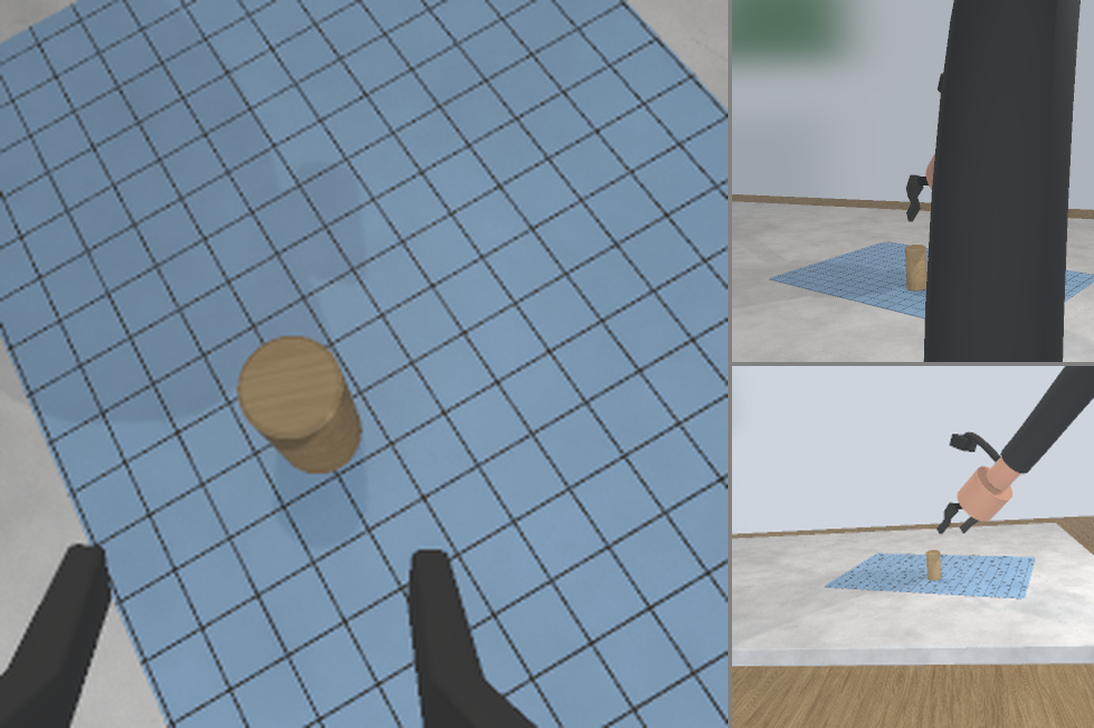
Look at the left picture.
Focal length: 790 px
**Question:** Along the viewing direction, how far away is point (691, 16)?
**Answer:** 12.0 inches

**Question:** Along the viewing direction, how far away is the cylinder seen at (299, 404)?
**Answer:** 8.3 inches

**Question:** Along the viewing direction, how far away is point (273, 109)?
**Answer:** 12.2 inches

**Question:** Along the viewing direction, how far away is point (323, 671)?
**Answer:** 9.7 inches

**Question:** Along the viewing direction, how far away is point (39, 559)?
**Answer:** 10.4 inches

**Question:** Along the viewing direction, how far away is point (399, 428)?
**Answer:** 10.5 inches

